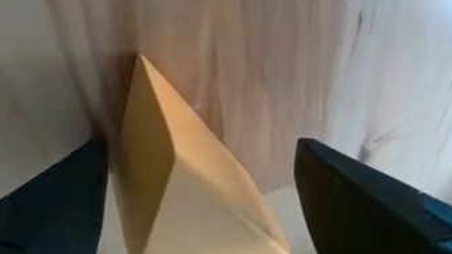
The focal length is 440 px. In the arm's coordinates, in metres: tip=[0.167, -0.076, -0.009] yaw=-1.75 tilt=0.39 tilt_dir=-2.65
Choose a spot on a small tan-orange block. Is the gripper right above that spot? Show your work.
Small tan-orange block: at (183, 182)
Spot straight below the gripper: (206, 158)
Error right in the picture ≈ -0.012 m
Error up in the picture ≈ 0.018 m, ignoring height (the point only appears below the landing spot because of the viewpoint)
Picture right, in the arm's axes = (cos(yaw), sin(yaw)) = (cos(-1.75), sin(-1.75)) = (-0.178, -0.984)
Picture up, in the arm's axes = (-sin(yaw), cos(yaw)) = (0.984, -0.178)
Move = error right × picture right + error up × picture up = -0.012 × (-0.178, -0.984) + 0.018 × (0.984, -0.178) = (0.020, 0.009) m
Target = tip + move = (0.167, -0.076) + (0.020, 0.009) = (0.187, -0.067) m
Length of the move = √(0.020² + 0.009²) = 0.022 m
Lined up (within 0.02 m)? 0.022 ≥ 0.02, so no
